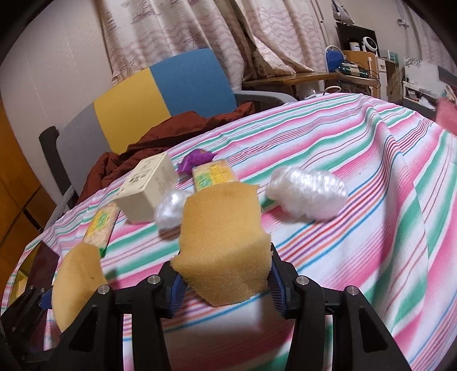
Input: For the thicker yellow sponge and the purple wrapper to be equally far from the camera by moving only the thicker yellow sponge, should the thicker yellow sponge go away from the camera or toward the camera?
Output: away from the camera
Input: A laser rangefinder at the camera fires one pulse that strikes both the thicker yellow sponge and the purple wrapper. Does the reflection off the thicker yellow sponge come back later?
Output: no
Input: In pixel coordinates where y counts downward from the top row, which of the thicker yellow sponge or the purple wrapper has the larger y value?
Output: the thicker yellow sponge
